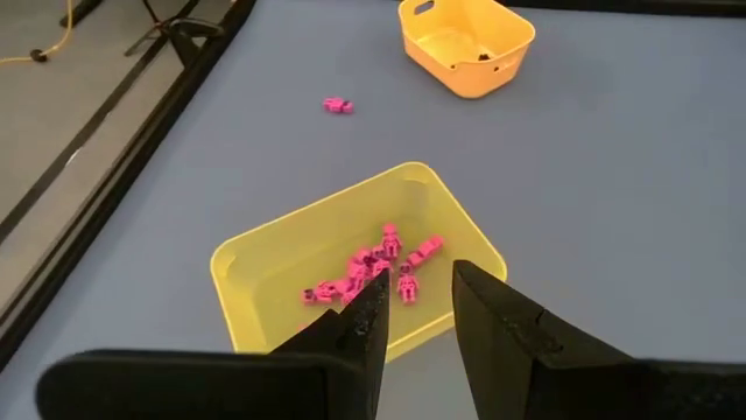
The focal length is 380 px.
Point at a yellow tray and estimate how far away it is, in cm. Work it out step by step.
Location: (455, 29)
Edges: (405, 49), (527, 49)
Apparent size = 527 - 405 = 122 px
Real size: about 14.8 cm
Distance = focal length * real size / apparent size = 380 * 14.8 / 122 = 46.1 cm
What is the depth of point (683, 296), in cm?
30.5
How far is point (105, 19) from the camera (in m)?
2.240
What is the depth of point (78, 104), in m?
1.819
